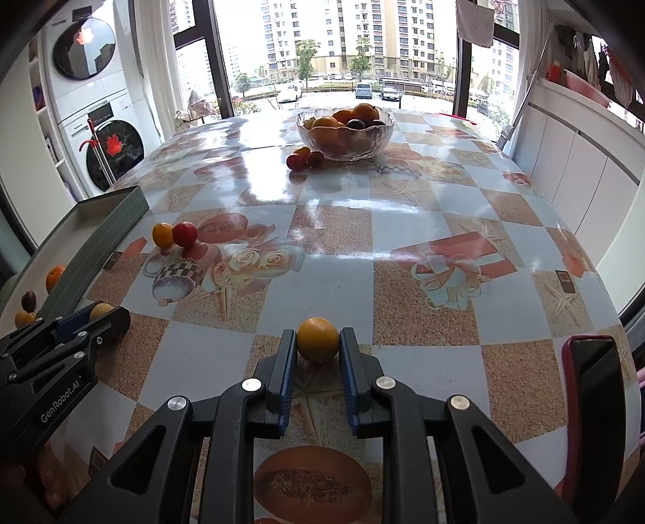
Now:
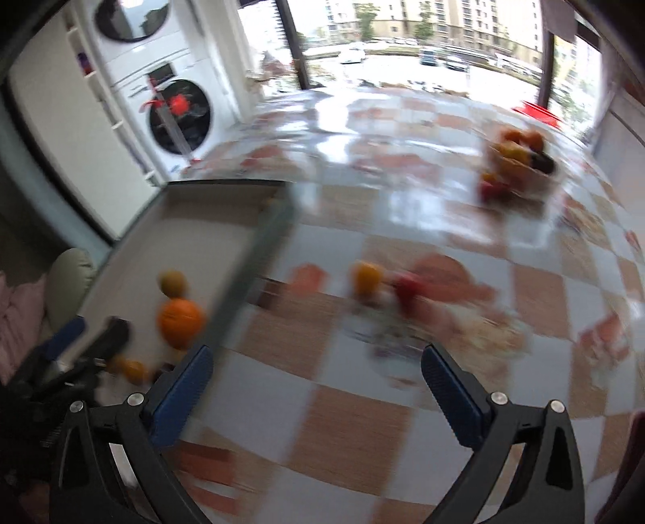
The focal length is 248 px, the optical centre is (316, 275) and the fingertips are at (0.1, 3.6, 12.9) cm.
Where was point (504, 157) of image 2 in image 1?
[310, 129]
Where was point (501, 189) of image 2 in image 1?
[311, 157]
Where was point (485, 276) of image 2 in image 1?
[264, 219]
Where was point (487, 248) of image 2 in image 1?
[278, 200]
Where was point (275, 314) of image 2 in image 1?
[111, 271]
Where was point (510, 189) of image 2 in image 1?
[323, 155]
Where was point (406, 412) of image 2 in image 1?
[162, 323]
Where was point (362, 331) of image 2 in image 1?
[153, 271]
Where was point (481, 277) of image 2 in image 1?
[259, 220]
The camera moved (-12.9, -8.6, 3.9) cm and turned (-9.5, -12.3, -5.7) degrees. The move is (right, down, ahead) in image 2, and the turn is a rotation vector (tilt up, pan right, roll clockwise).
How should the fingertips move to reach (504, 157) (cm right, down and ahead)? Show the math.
Same point in image 1: (310, 129)
Lens distortion: too large to triangulate
Depth by eye ≈ 17.6 cm
Right of the camera ≈ 19.0 cm
Down from the camera ≈ -12.0 cm
From the fingertips = (right, down, depth) - fingertips = (19.0, -12.0, 17.6) - (0.1, 3.6, 12.9) = (18.9, -15.6, 4.7) cm
Between the fingers? no
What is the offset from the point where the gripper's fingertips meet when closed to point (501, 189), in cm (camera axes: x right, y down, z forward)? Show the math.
Same point in image 1: (311, 157)
Lens distortion: too large to triangulate
Depth by eye ≈ 19.2 cm
Right of the camera ≈ 19.2 cm
Down from the camera ≈ -8.9 cm
From the fingertips = (right, down, depth) - fingertips = (19.2, -8.9, 19.2) - (0.1, 3.6, 12.9) = (19.1, -12.5, 6.3) cm
Between the fingers? no
